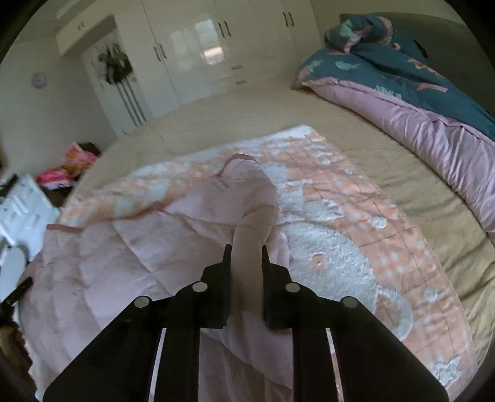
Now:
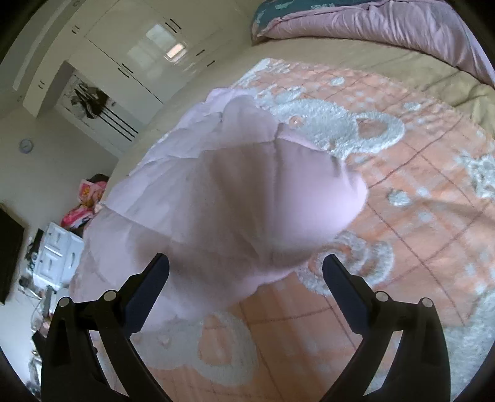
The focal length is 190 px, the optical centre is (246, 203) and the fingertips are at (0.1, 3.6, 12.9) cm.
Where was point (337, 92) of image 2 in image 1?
[374, 241]
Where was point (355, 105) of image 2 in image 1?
[384, 272]
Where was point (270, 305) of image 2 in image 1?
out of view
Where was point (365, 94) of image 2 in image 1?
[399, 258]
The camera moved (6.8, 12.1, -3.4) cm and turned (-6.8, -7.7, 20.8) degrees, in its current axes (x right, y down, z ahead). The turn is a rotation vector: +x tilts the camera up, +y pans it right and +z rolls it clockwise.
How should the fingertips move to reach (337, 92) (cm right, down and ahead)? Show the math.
Same point in image 1: (374, 241)
Lens distortion: too large to triangulate
Depth by eye ≈ 21.9 cm
Right of the camera ≈ 13.2 cm
Down from the camera ≈ -16.2 cm
From the fingertips = (right, down, depth) - fingertips = (13.2, -16.2, 21.9) - (0.1, 3.6, 12.9) = (13.1, -19.8, 9.0) cm
Between the fingers? no
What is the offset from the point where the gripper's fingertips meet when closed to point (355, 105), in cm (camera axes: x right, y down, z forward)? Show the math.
Same point in image 1: (384, 272)
Lens distortion: too large to triangulate
Depth by eye ≈ 18.7 cm
Right of the camera ≈ 13.7 cm
Down from the camera ≈ -12.3 cm
From the fingertips = (right, down, depth) - fingertips = (13.7, -12.3, 18.7) - (0.1, 3.6, 12.9) = (13.6, -15.9, 5.8) cm
Between the fingers? no
